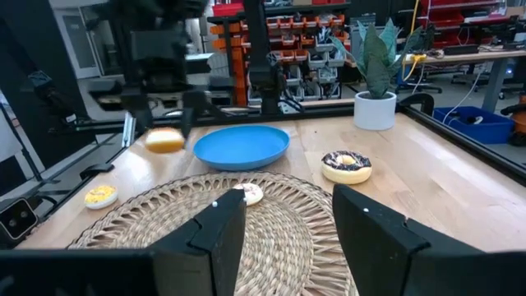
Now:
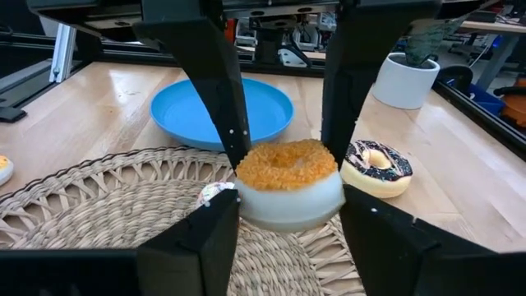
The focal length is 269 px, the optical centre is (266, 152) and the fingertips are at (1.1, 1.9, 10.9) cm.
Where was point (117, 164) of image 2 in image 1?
[177, 185]
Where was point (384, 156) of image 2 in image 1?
[351, 158]
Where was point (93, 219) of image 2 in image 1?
[170, 211]
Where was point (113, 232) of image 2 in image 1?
[182, 215]
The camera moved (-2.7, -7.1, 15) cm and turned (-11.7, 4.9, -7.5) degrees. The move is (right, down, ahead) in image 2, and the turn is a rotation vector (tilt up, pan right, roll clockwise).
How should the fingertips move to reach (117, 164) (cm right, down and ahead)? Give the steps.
Same point in image 1: (177, 185)
Lens distortion: small
Without the rotation = (177, 185) rotated by (11.7, -4.9, 7.5) degrees = (151, 116)
Shift in y = 116 - 164 = -48 px
Pixels from centre = 116 - 152 = -36 px
Depth = (focal length * move down - pixels from centre * move ahead) / shift = (269 * (-7.1) - (-36) * 15) / (-48) = (-1909.9 - (-540)) / (-48) = -1369.9 / (-48) = 28.5 cm
Right of the camera: about -16.0 cm
Down from the camera: about 1.2 cm
From the fingertips = (right, down, depth) - fingertips = (-16.0, 1.2, 28.5) - (1.1, 1.9, 10.9) = (-17.1, -0.7, 17.6) cm
Between the fingers? no
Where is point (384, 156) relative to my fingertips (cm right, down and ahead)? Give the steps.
Same point in image 1: (351, 158)
Lens distortion: small
Without the rotation = (351, 158) rotated by (11.7, -4.9, 7.5) degrees = (329, 113)
Shift in x = 329 - 384 = -55 px
Pixels from centre = 329 - 266 = 63 px
Depth = (focal length * move right - pixels from centre * move ahead) / shift = (269 * (-2.7) - 63 * 15) / (-55) = (-726.3 - 945) / (-55) = -1671.3 / (-55) = 30.4 cm
Right of the camera = (x - centre x) * depth / focal length = (384 - 266) * 30.4 / 269 = 13.3 cm
Down from the camera = (y - centre y) * depth / focal length = (156 - 152) * 30.4 / 269 = 0.5 cm
From the fingertips = (right, down, depth) - fingertips = (13.3, 0.5, 30.4) - (1.1, 1.9, 10.9) = (12.2, -1.4, 19.5) cm
Between the fingers? no
